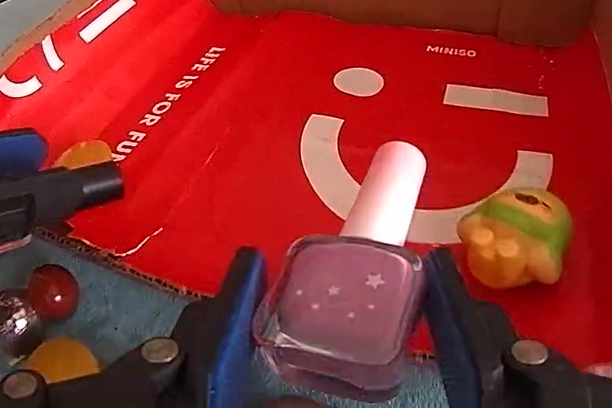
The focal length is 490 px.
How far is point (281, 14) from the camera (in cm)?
37.6
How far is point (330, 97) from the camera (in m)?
0.294
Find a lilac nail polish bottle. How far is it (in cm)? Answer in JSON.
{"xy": [334, 326], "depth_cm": 10.2}
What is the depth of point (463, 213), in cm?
21.9
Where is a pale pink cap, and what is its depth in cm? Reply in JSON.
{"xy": [382, 211], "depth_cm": 12.8}
